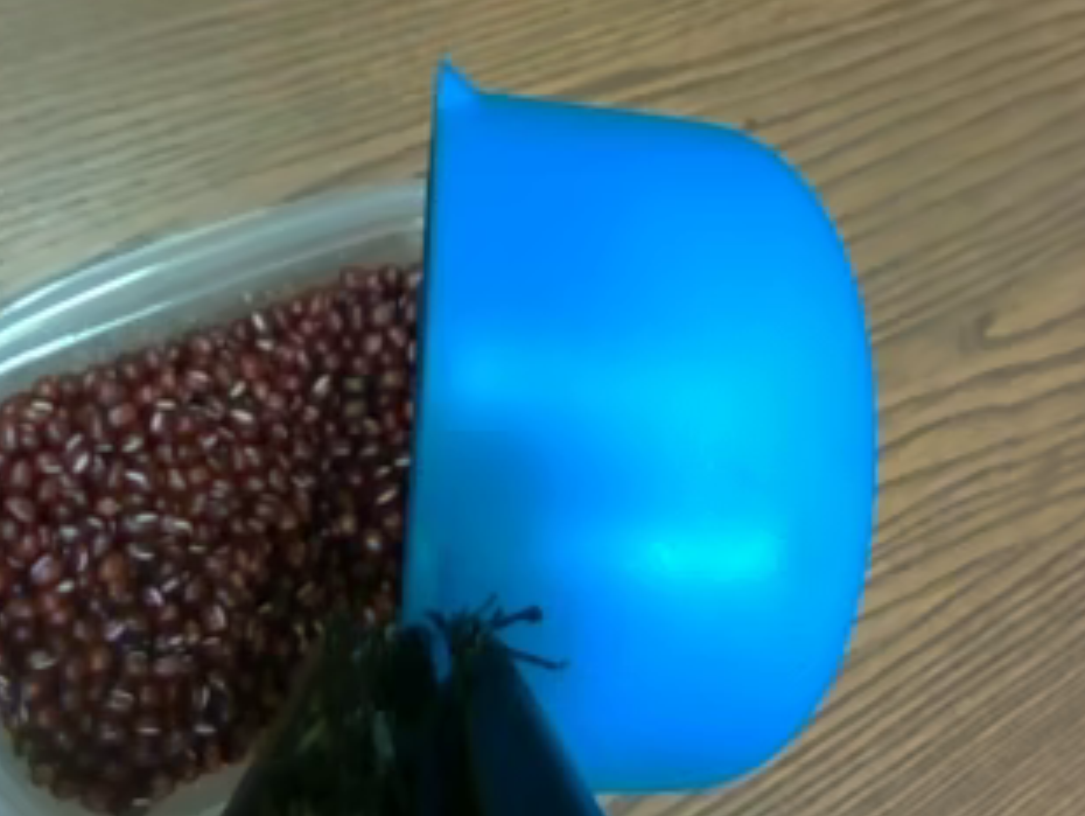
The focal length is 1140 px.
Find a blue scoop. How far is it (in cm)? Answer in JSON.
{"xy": [649, 446], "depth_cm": 10.6}
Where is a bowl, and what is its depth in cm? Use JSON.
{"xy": [183, 281], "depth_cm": 24.3}
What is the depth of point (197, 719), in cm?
23.2
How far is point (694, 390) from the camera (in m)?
0.108
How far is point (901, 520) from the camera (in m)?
0.349
